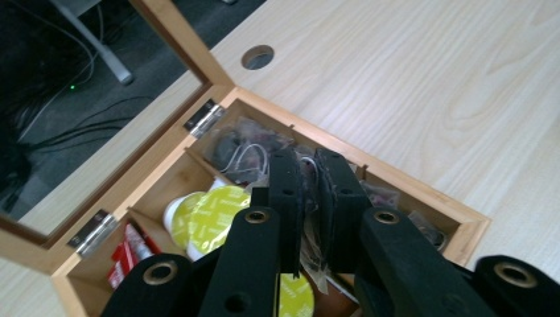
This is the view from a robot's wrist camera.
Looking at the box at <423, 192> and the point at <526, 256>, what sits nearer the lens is the box at <423, 192>.
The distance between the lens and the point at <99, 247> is 239 millimetres.
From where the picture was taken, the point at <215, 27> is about 1598 millimetres away.
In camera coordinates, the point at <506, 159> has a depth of 258 millimetres.
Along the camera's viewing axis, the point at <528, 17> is 329 millimetres out.
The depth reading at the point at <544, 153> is 253 millimetres.
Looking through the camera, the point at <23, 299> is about 314 millimetres away.
